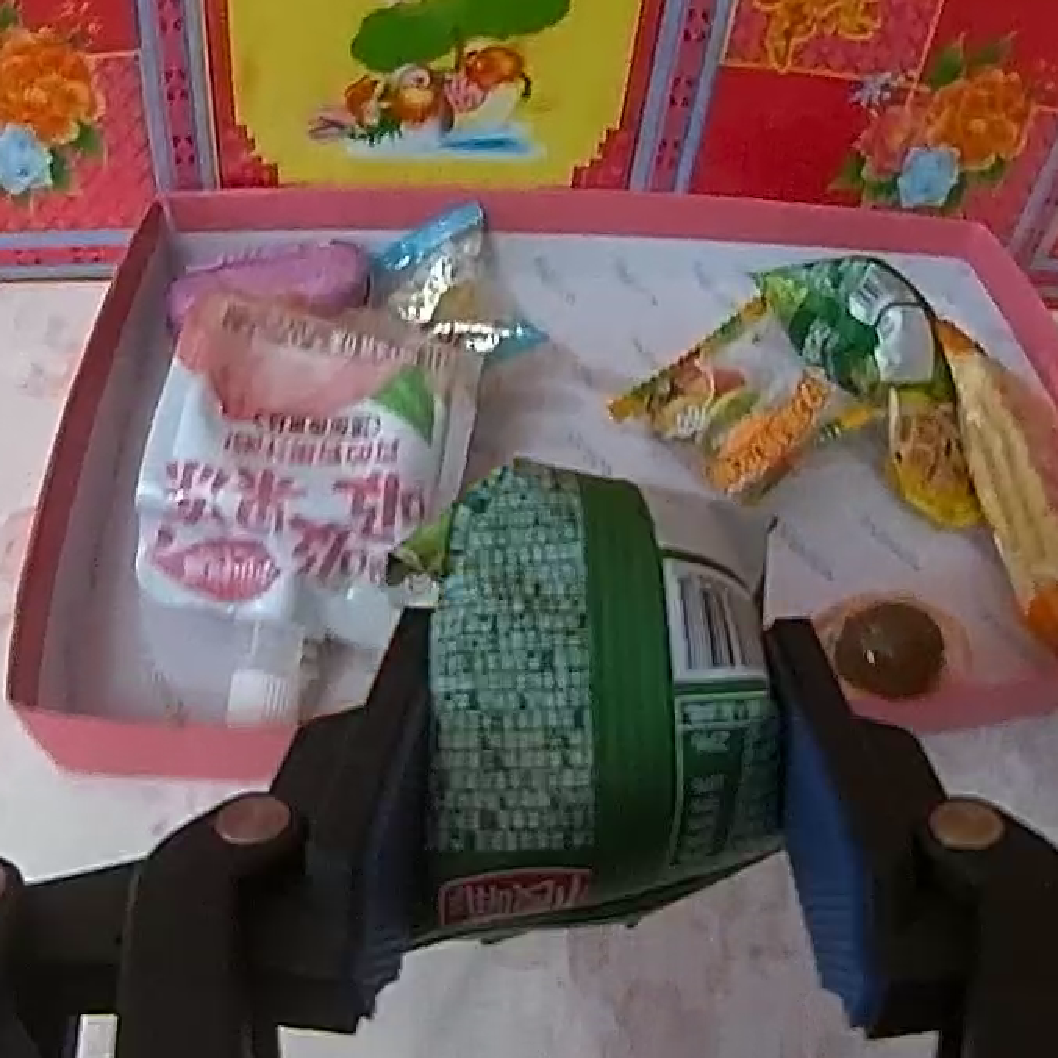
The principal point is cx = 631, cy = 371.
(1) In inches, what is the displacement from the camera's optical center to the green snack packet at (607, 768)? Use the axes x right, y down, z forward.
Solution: (0.0, 1.5, 3.7)
